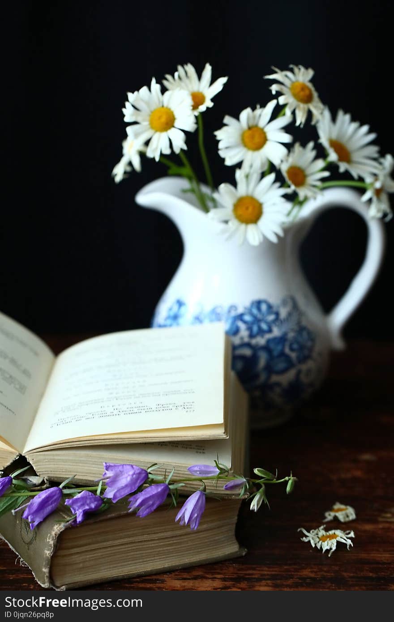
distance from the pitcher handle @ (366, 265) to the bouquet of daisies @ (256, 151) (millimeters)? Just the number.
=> 161
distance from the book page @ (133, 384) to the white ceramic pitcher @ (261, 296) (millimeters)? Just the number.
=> 142
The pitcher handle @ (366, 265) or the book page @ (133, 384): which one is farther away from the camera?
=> pitcher handle
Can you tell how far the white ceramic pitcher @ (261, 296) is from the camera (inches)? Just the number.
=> 29.8
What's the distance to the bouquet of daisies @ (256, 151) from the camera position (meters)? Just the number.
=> 0.703
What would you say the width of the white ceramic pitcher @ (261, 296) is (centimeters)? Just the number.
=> 17.9
